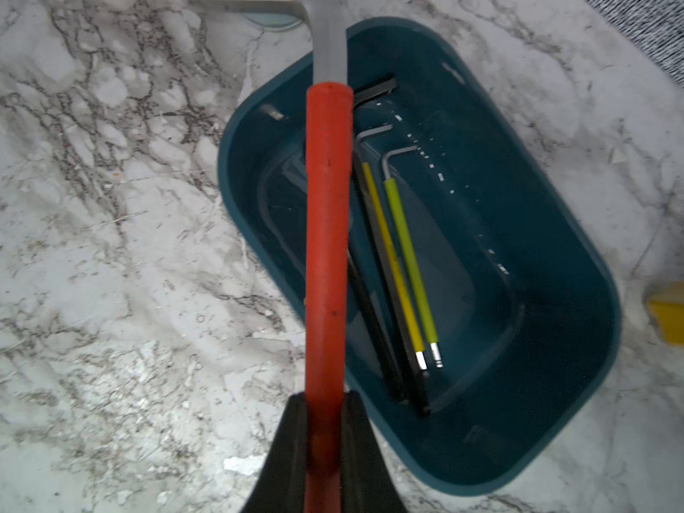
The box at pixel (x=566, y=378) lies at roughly 188mm from the camera.
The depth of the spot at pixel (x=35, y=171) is 187mm.
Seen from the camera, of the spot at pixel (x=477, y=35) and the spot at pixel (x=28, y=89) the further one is the spot at pixel (x=477, y=35).
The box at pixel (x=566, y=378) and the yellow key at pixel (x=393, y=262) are 125mm apart.
